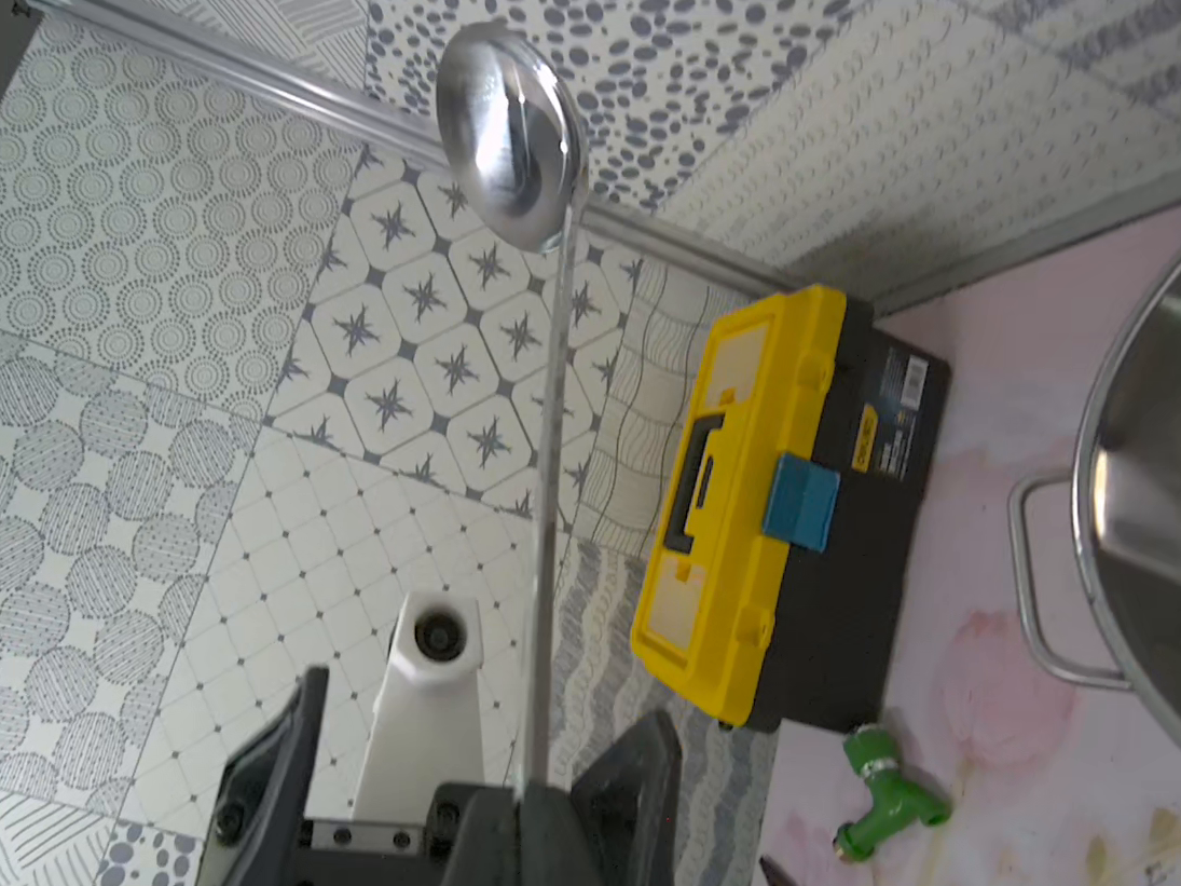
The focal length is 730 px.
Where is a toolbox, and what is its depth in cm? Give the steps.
Location: (768, 609)
Endpoints: (743, 724), (836, 290)
Span in the image = sqrt((836 - 743)^2 + (724 - 290)^2) = 444 px
Actual span: about 34.9 cm
Depth = focal length * actual span / span in the image = 730 * 34.9 / 444 = 57.4 cm
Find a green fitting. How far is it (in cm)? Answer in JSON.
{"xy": [904, 802], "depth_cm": 55.4}
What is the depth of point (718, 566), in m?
0.610
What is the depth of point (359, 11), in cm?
64.9
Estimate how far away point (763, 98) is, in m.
0.601
